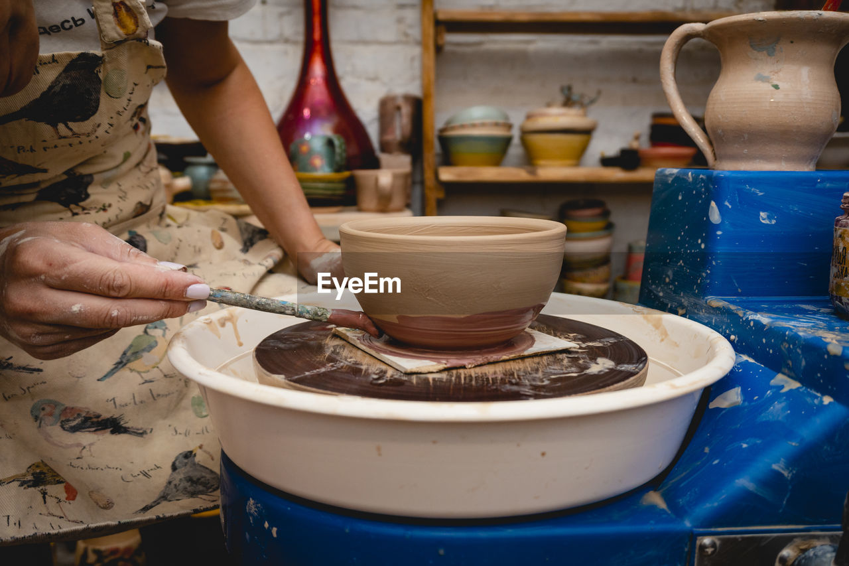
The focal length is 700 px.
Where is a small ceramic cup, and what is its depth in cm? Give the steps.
Location: (318, 153)
Edges: (288, 154), (346, 152)
Size in pixels = √((346 - 288)² + (154 - 152)²) = 58 px
Actual size ≈ 9.1 cm
Distance from the camera = focal length · actual size / size in pixels = 700 · 9.1 / 58 = 109.8 cm
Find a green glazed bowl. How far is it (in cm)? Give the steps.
Location: (475, 148)
Edges: (442, 150), (509, 146)
Size in pixels = √((509 - 442)² + (150 - 146)²) = 67 px
Actual size ≈ 11.3 cm
Distance from the camera = focal length · actual size / size in pixels = 700 · 11.3 / 67 = 118.1 cm
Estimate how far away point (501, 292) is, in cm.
54.0
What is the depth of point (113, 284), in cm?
53.8
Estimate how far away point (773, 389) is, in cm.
53.9
